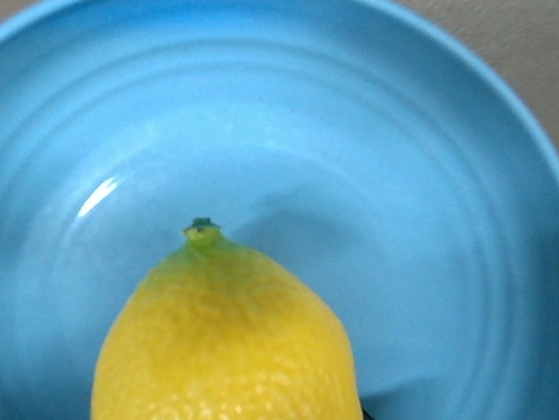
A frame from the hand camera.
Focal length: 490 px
- What distance separates the lemon @ 230,394 from the camera?
- Estimated at 8.5 cm.
- What distance separates the spot at 1,98 from the camera?
- Estimated at 12.3 cm.
- What distance separates the spot at 292,301 from the camera?
- Estimated at 10.3 cm.
- What distance separates the spot at 148,106 from the camera?
- Estimated at 13.0 cm.
- What distance separates the spot at 403,369 from the camera?
- Estimated at 14.7 cm.
- What distance separates the spot at 245,235 from the camera?
- Estimated at 14.0 cm.
- What's the length of the vector from the lemon @ 230,394 to the spot at 431,283?
- Estimated: 7.8 cm.
